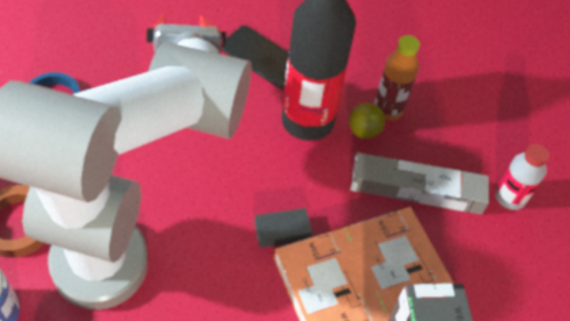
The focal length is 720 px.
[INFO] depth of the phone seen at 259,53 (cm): 125.1
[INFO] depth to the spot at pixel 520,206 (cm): 112.1
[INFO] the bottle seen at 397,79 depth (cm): 111.6
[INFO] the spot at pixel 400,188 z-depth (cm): 109.5
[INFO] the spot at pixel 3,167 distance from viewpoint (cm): 70.4
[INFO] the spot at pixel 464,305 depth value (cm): 72.8
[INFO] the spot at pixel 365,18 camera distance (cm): 132.7
